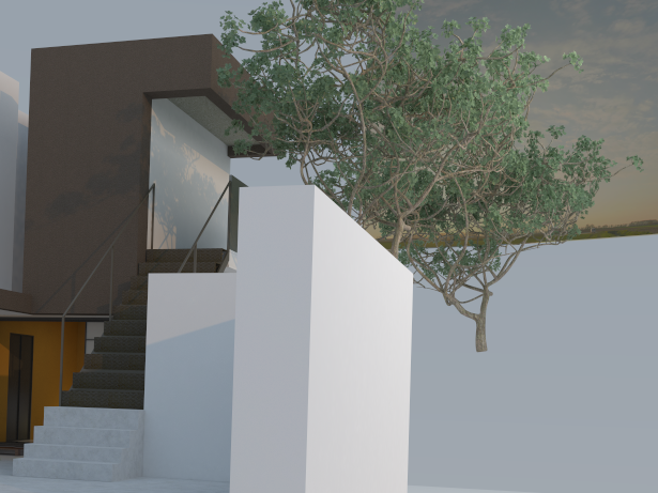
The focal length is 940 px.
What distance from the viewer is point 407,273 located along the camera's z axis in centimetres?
951

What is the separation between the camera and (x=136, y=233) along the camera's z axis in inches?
507

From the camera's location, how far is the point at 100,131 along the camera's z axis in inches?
521

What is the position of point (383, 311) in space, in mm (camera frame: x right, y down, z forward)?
(471, 566, 8209)

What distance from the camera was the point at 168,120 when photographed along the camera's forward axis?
14.0 m

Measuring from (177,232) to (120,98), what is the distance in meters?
2.14

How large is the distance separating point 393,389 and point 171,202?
21.0ft

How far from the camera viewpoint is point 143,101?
13.2 m

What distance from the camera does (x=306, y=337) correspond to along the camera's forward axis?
5.74m

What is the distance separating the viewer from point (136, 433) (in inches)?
391

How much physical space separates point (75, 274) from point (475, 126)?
5.72 metres

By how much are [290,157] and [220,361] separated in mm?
4344

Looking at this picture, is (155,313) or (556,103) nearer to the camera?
(155,313)

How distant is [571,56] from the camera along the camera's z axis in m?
11.5

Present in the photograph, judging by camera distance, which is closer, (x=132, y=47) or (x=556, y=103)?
(x=132, y=47)

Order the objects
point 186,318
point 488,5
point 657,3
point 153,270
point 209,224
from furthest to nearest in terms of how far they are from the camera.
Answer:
point 488,5 > point 657,3 > point 209,224 > point 153,270 > point 186,318

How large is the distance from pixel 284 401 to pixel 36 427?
5339 millimetres

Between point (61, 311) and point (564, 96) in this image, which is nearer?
point (61, 311)

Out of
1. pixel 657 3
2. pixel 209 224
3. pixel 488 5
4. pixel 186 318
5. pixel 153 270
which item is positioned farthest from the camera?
pixel 488 5

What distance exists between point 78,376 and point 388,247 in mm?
14498

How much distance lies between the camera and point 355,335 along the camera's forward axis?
278 inches

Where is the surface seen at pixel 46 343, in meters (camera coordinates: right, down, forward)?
(-4.74, 1.61, 15.57)

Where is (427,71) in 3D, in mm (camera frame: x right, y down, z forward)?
(1182, -2100, 11931)
